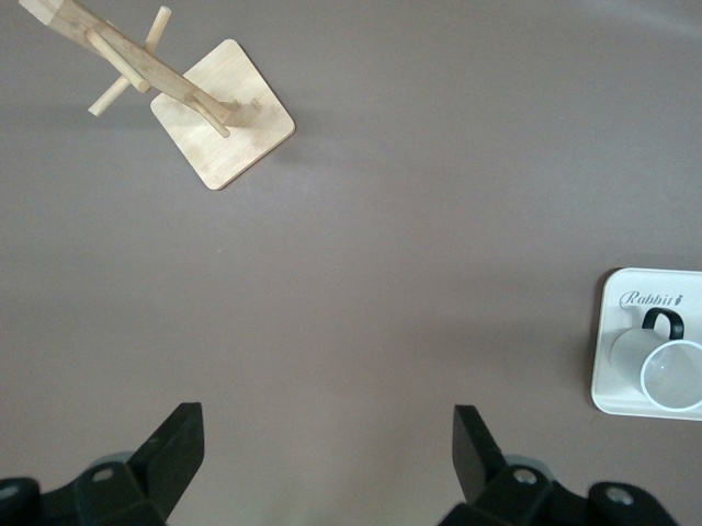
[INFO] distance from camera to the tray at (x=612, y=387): 24.9 inches
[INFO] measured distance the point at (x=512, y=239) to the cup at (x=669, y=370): 11.9 inches
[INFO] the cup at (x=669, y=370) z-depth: 24.4 inches
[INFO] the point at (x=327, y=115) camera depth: 24.4 inches
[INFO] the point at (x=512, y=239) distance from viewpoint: 24.5 inches
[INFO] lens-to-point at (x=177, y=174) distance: 25.4 inches
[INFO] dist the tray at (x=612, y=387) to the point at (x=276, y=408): 20.3 inches
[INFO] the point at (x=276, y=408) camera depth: 26.6 inches
